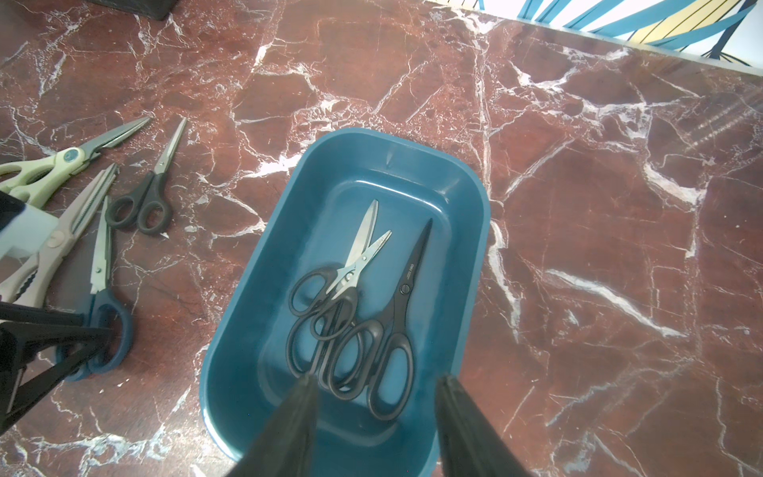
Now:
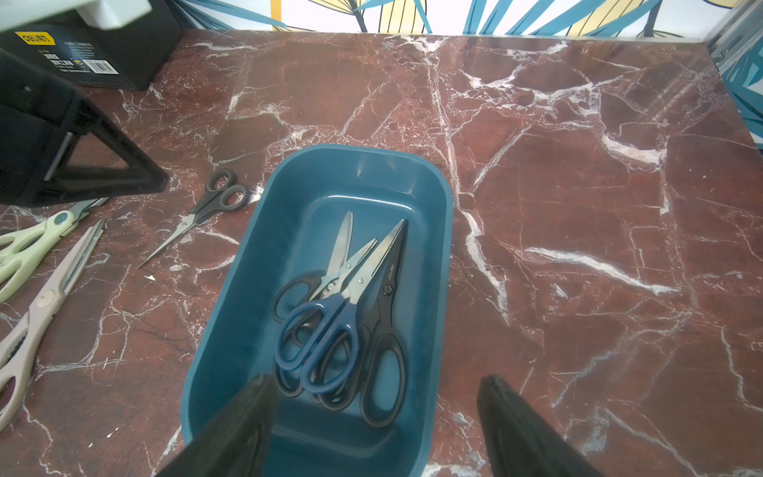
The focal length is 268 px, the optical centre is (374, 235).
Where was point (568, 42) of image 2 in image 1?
[629, 50]
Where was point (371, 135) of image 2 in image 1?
[406, 120]
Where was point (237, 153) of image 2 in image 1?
[262, 114]
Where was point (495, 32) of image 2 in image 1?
[552, 23]
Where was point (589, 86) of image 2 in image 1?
[642, 106]
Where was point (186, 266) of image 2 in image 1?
[202, 229]
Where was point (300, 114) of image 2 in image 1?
[332, 81]
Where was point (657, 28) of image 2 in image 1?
[726, 50]
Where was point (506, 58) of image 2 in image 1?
[561, 56]
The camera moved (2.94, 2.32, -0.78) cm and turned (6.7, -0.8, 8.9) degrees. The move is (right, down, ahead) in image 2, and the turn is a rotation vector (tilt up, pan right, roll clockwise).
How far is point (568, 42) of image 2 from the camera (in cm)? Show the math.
In image 1: (629, 50)
Lens distortion: small, but non-square pixels can throw off triangulation
Estimated depth ≈ 39.0 cm
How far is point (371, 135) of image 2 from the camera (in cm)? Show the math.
In image 1: (406, 120)
Lens distortion: small, but non-square pixels can throw off triangulation
Estimated depth ≈ 34.5 cm
